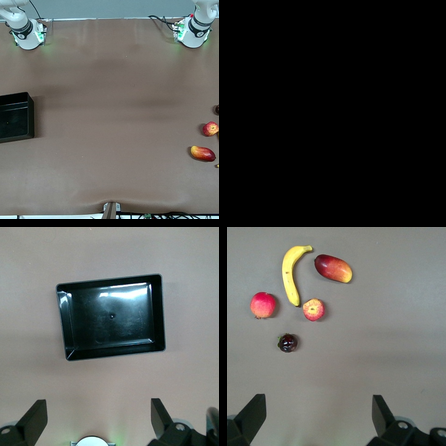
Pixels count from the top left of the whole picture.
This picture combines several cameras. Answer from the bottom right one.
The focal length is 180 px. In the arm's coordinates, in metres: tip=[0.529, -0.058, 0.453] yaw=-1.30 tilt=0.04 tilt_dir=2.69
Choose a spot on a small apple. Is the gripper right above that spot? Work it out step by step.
Small apple: at (313, 309)
Going straight down, the gripper lands at: (331, 338)
Offset right in the image ≈ -0.049 m
Offset up in the image ≈ 0.096 m
Image right, in the arm's axes = (cos(yaw), sin(yaw)) = (cos(-1.30), sin(-1.30)) = (0.267, -0.964)
Image up, in the arm's axes = (-sin(yaw), cos(yaw)) = (0.964, 0.267)
Move = offset right × image right + offset up × image up = -0.049 × (0.267, -0.964) + 0.096 × (0.964, 0.267) = (0.079, 0.073) m
Target = tip + move = (0.529, -0.058) + (0.079, 0.073) = (0.608, 0.015) m
Length of the move = √(0.079² + 0.073²) = 0.108 m
Lined up (within 0.02 m)? 0.108 ≥ 0.02, so no
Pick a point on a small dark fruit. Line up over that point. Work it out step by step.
Small dark fruit: at (287, 343)
Going straight down, the gripper lands at: (331, 338)
Offset right in the image ≈ -0.139 m
Offset up in the image ≈ -0.009 m
Image right, in the arm's axes = (cos(yaw), sin(yaw)) = (cos(-1.30), sin(-1.30)) = (0.267, -0.964)
Image up, in the arm's axes = (-sin(yaw), cos(yaw)) = (0.964, 0.267)
Move = offset right × image right + offset up × image up = -0.139 × (0.267, -0.964) + (-0.009) × (0.964, 0.267) = (-0.046, 0.132) m
Target = tip + move = (0.529, -0.058) + (-0.046, 0.132) = (0.483, 0.074) m
Length of the move = √((-0.046)² + 0.132²) = 0.140 m
Lined up already (within 0.02 m)? 0.140 ≥ 0.02, so no
